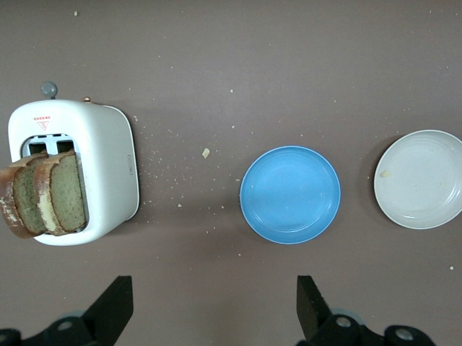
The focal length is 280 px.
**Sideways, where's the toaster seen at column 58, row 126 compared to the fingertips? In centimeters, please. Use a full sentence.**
The left/right gap between the gripper fingers and the toaster seen at column 58, row 126 measures 24.4 cm left.

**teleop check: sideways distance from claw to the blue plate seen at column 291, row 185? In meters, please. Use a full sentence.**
Taken left-right from the claw, the blue plate seen at column 291, row 185 is located 0.128 m right.

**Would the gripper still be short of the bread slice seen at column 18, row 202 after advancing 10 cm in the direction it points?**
Yes

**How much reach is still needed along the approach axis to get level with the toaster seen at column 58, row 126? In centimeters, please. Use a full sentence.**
In the pointing direction, the distance still to close between the jaws and the toaster seen at column 58, row 126 is 25.0 cm.

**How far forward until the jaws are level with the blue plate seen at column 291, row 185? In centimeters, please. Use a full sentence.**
The gripper's remaining advance to be level with the blue plate seen at column 291, row 185 is 41.0 cm.

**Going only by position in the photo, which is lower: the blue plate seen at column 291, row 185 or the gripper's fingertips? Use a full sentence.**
The gripper's fingertips are lower in the photo.

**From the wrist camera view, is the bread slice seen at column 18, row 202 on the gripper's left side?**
Yes

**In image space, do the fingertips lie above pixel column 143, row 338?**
Yes.

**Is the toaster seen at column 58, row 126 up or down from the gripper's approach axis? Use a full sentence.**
In the gripper's frame, the vertical direction toward the toaster seen at column 58, row 126 is up.

